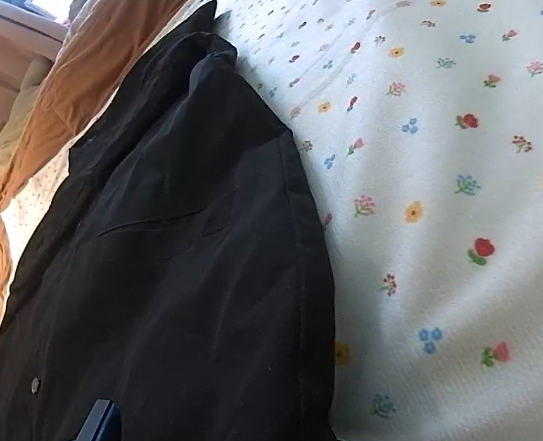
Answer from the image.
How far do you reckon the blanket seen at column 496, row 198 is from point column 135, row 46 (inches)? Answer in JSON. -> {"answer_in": 34.2}
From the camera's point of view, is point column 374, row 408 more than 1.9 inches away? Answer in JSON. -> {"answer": true}
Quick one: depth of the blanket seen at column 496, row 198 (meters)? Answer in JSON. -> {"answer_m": 0.102}
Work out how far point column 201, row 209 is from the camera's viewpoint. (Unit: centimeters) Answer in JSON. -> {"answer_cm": 21.3}
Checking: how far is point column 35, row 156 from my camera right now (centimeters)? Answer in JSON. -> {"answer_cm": 85.8}
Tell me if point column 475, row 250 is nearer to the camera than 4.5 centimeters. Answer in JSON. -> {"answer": false}
